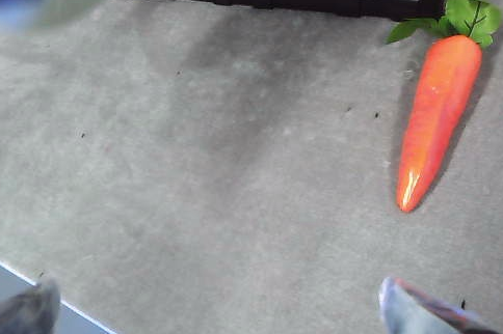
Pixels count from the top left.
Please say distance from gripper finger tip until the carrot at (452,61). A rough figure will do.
about 12 in
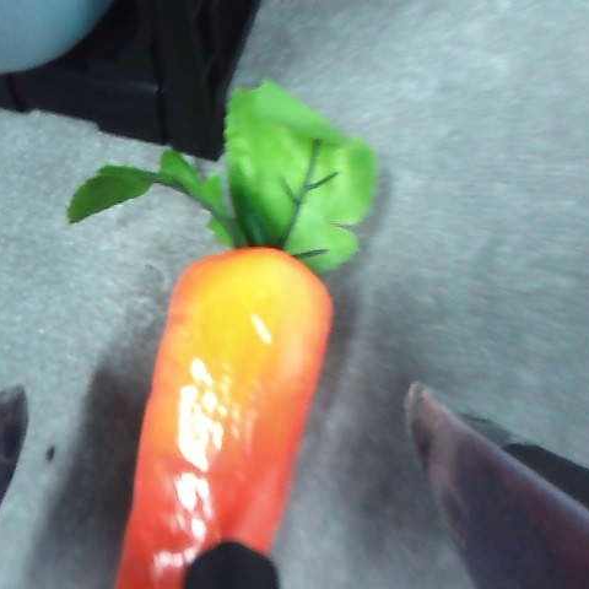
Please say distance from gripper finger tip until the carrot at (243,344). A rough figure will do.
about 1 in
